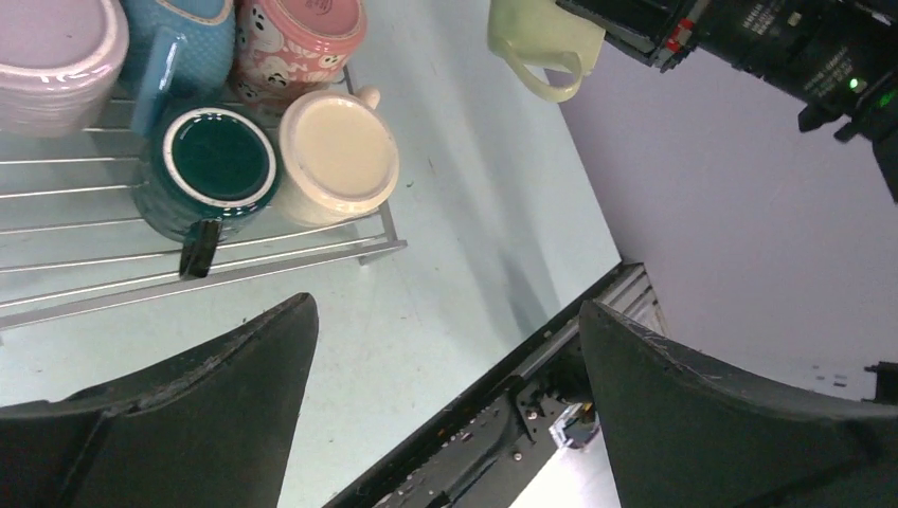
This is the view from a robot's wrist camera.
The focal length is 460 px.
<question>Left or right: where is the teal mug @ (x=217, y=164) relative to the jaws? Answer in JSON.</question>
<answer>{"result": "left"}</answer>
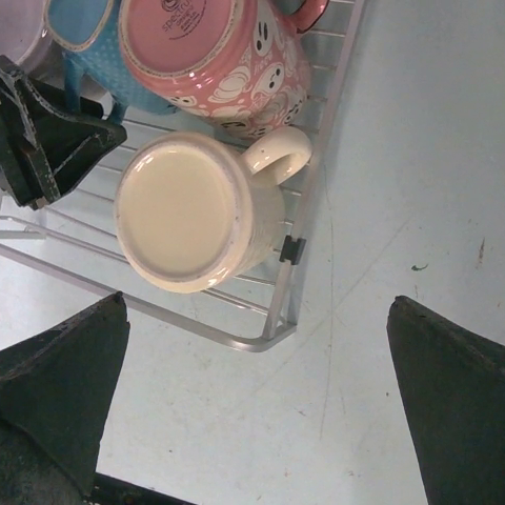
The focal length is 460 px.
<question>Left or right: where is the cream mug relative to the jaws? Answer in JSON.</question>
<answer>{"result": "left"}</answer>
